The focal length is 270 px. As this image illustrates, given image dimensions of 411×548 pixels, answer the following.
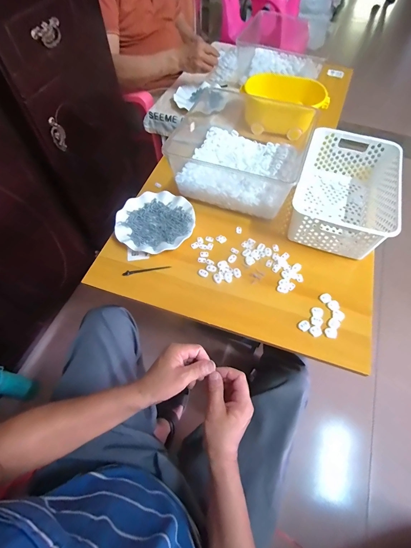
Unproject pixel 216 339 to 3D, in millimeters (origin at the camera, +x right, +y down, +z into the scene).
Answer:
(40, 238, 986)

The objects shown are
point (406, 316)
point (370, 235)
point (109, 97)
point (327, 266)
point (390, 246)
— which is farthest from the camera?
point (390, 246)

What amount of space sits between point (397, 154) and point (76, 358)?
86.2 centimetres

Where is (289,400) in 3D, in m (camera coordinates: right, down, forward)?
(0.171, 0.257, 0.553)

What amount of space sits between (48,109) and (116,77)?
293 mm

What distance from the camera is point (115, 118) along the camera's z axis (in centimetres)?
95.5

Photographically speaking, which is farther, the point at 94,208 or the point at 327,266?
the point at 94,208

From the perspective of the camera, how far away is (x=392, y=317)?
1.09 m

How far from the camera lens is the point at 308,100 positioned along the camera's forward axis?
822 mm

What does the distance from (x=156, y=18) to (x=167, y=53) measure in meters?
0.23

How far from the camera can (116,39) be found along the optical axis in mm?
886

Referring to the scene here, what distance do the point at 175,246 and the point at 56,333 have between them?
0.71m

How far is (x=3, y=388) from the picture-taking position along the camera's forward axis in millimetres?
776

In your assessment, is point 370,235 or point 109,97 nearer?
point 370,235

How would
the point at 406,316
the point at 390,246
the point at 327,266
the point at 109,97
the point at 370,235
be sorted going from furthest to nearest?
1. the point at 390,246
2. the point at 406,316
3. the point at 109,97
4. the point at 327,266
5. the point at 370,235

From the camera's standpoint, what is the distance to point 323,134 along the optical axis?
0.69 metres

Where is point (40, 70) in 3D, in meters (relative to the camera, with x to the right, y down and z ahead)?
(-0.390, -0.481, 0.643)

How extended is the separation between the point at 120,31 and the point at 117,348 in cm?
103.5

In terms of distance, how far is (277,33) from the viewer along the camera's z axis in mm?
1316

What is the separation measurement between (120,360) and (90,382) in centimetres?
6.9

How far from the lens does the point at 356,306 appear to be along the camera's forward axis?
0.56 metres

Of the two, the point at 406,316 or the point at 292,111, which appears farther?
the point at 406,316

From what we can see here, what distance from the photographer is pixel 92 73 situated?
78.1 cm
